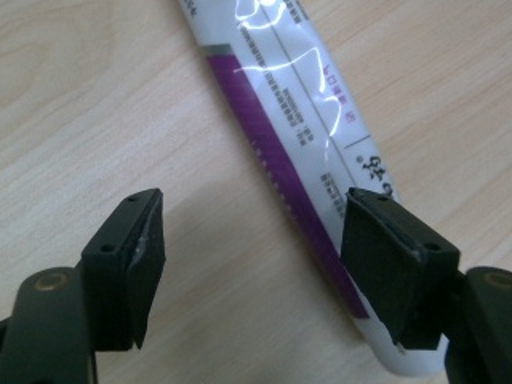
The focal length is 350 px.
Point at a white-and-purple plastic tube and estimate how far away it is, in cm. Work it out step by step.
Position in the image: (271, 63)
Opposite edges: (284, 199), (376, 148)
Span in pixels = sqrt((376 - 284)^2 + (199 - 148)^2) = 105 px
True span: about 3.5 cm
Depth = focal length * true span / span in pixels = 350 * 3.5 / 105 = 11.7 cm
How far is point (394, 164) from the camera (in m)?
0.144
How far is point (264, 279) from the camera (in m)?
0.135
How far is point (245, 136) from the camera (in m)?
0.137
